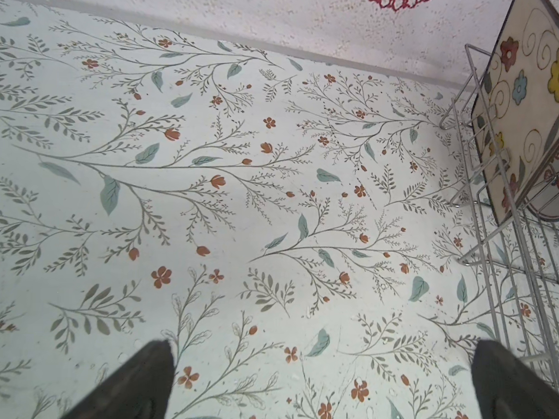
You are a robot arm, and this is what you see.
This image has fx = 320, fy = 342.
As shown by the wrist cam, the gripper reaches the flowered plate located at (541,77) in aim by moving up.
The lateral offset of the flowered plate located at (541,77) from the gripper fingertips is twenty-four centimetres right.
In the gripper's forward direction, the gap from the tips to the flowered plate located at (541,77) measures twenty-nine centimetres.
